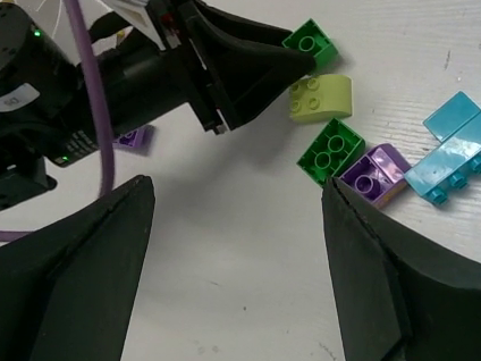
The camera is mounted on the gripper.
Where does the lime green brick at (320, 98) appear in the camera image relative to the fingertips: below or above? above
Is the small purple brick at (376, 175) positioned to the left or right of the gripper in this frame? right
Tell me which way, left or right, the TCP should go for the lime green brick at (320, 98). right
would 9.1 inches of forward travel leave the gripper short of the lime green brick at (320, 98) nope
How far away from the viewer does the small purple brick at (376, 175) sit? 12.6 inches
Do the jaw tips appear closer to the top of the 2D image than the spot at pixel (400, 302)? yep
